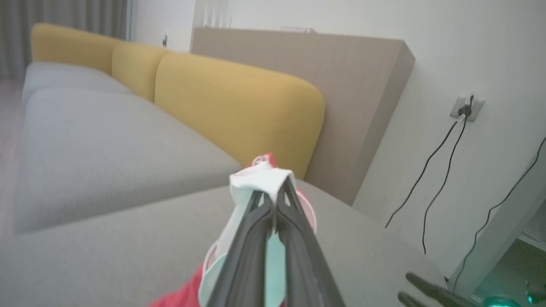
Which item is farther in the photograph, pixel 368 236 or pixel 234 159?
pixel 234 159

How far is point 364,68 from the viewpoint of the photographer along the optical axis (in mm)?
798

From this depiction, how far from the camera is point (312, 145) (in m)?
0.906

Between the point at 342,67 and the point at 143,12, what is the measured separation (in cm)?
260.8

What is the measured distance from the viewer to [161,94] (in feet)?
4.367

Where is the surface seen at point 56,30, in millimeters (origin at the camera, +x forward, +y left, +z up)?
(1747, 1971, 1204)

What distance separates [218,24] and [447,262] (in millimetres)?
2130

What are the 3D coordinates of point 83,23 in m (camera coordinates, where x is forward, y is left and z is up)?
(2.415, 2.347, 1.732)

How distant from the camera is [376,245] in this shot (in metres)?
0.451

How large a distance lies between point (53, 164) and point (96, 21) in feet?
10.604

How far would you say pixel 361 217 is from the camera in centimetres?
55.6

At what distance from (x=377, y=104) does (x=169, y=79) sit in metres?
1.150

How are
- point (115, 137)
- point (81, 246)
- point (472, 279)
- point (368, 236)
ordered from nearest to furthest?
point (81, 246)
point (368, 236)
point (115, 137)
point (472, 279)

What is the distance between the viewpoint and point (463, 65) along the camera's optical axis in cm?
78.7

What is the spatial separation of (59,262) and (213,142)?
2.455 ft

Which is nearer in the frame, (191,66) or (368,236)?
(368,236)

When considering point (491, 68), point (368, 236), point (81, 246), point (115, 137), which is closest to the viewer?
point (81, 246)

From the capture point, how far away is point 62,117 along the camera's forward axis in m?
0.693

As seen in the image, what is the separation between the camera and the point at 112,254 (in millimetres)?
266

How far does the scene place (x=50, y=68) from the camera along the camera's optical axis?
1.427m

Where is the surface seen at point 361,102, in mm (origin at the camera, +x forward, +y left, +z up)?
(818, -350, 237)

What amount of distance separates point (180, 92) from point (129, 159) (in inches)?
29.10
